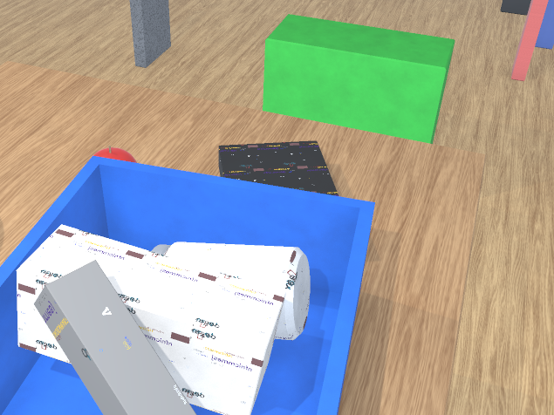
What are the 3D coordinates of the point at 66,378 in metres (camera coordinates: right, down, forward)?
(-0.196, 0.160, 0.611)

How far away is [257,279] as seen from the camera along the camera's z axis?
22.60 inches

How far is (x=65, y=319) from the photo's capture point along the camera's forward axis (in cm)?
43.6

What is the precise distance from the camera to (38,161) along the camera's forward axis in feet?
2.962

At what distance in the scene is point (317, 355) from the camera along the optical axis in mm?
651

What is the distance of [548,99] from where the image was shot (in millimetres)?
2590

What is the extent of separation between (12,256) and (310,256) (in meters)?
0.295

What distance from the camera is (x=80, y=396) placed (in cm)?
59.7

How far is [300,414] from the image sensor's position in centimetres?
59.5

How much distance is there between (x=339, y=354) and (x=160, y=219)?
29.2cm

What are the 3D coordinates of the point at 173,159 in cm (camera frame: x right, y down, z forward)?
(-14.5, -6.6, 92.1)

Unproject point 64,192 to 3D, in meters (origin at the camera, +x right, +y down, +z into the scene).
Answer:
(-0.210, -0.015, 0.648)

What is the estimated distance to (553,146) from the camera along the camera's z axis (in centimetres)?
231.5

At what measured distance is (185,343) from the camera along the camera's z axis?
48.6 centimetres

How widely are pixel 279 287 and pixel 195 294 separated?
8.9 centimetres
